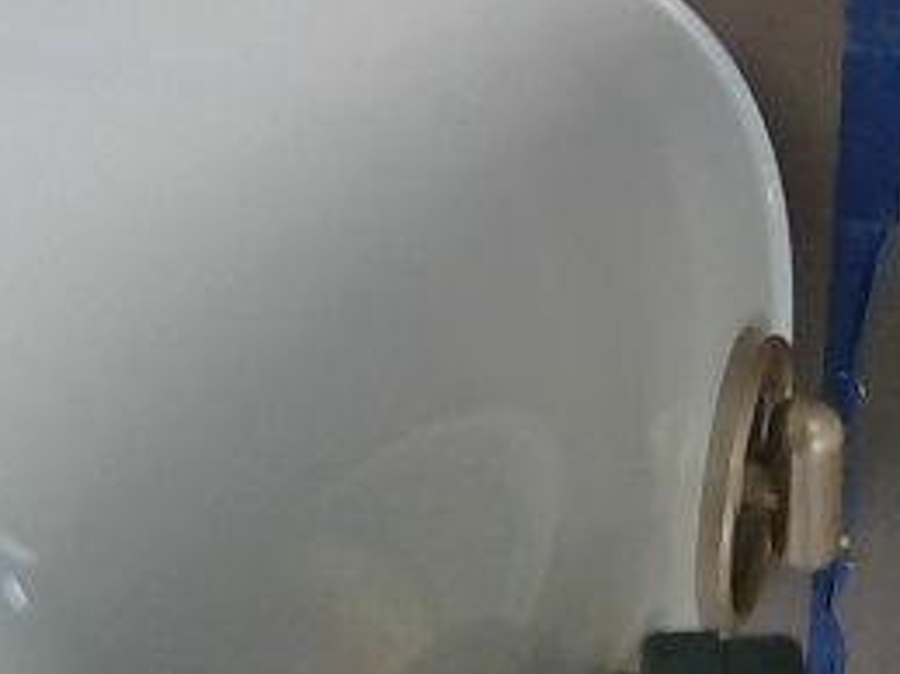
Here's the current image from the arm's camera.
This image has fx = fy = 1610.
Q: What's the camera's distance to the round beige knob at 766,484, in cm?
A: 20.9 centimetres.
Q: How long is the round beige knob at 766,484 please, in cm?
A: My estimate is 3.3 centimetres.
